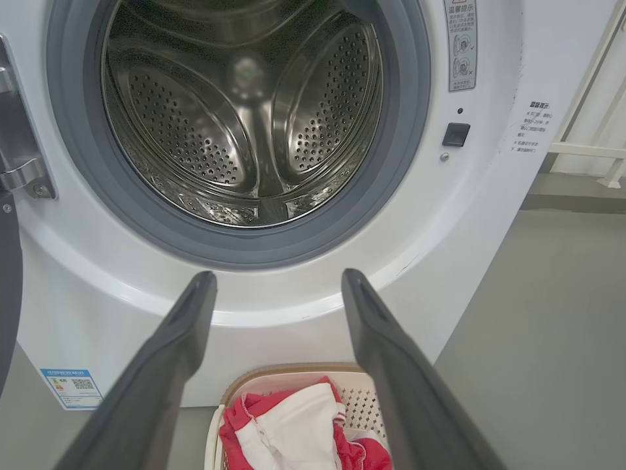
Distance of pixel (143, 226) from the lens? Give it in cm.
~34.0cm.

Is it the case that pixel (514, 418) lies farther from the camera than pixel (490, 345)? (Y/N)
N.

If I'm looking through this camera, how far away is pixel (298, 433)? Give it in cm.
~38.8cm.

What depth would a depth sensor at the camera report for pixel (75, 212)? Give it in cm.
~30.4cm.

